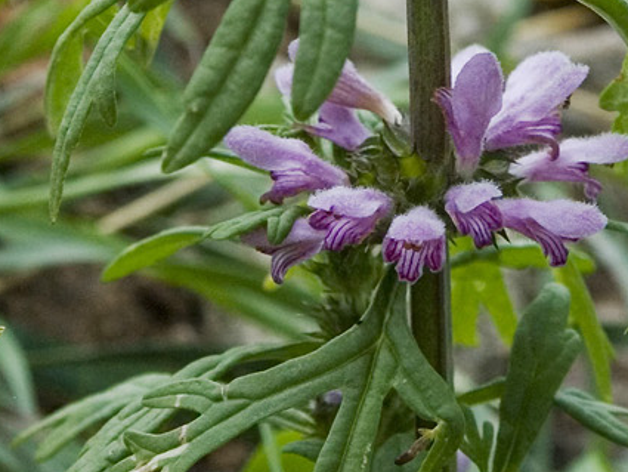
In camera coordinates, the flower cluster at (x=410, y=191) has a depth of 16.6 inches.
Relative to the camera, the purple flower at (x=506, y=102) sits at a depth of 17.1 inches.
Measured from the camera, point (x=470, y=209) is 16.2 inches away.
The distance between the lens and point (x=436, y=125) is 16.7 inches.
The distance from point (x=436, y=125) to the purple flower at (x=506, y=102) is 0.5 inches.
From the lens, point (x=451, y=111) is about 16.4 inches away.
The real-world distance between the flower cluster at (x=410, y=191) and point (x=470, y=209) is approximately 0.5 inches.
